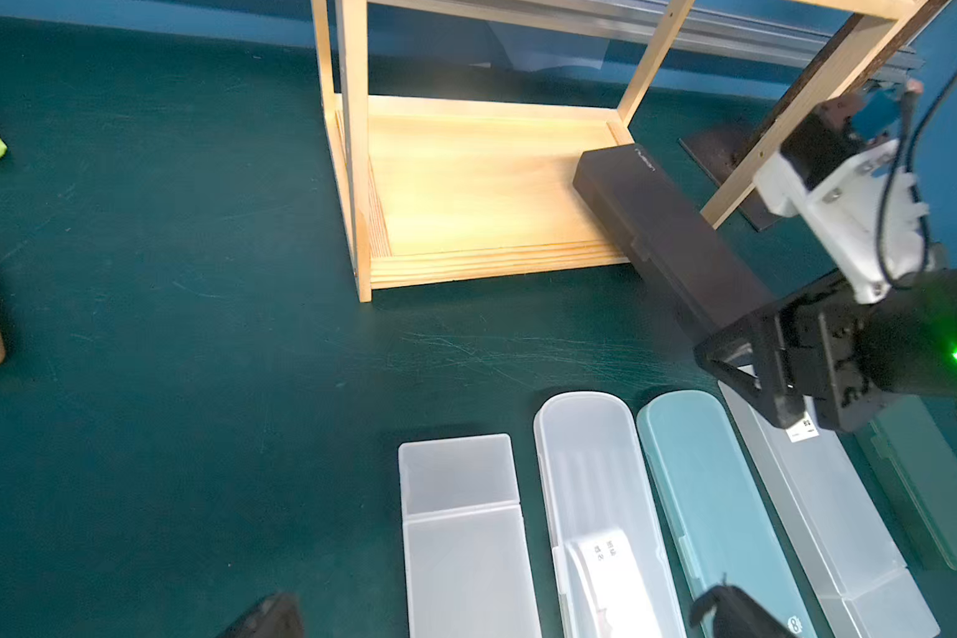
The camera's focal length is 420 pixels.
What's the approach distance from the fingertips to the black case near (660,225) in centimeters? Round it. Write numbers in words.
twenty-seven centimetres
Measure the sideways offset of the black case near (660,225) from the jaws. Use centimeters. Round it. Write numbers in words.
right: twelve centimetres
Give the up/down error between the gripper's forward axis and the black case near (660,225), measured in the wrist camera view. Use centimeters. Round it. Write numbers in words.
up: two centimetres
